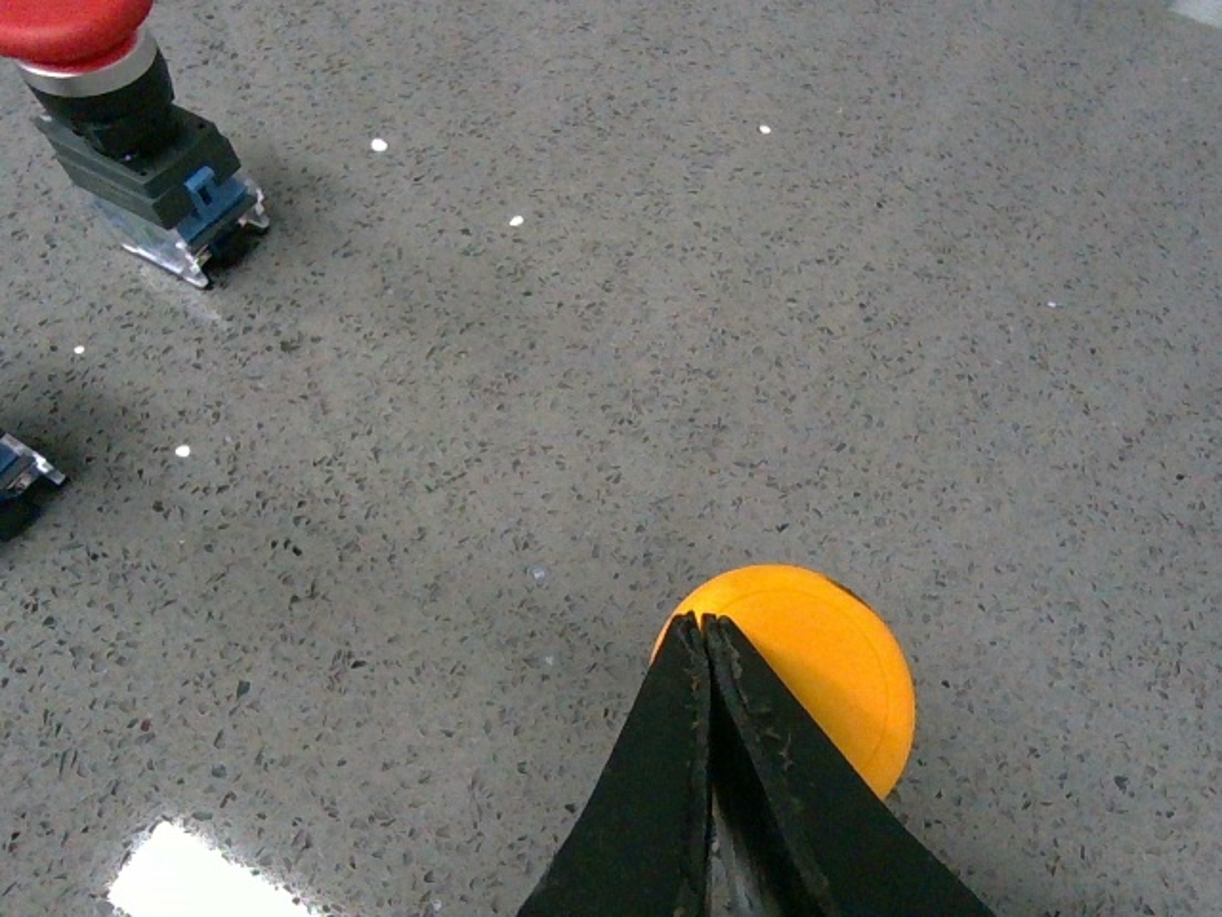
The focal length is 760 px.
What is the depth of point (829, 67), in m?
0.291
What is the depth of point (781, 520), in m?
0.203
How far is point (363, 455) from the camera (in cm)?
20.2
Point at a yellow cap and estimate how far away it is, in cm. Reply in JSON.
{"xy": [821, 671], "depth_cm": 10.6}
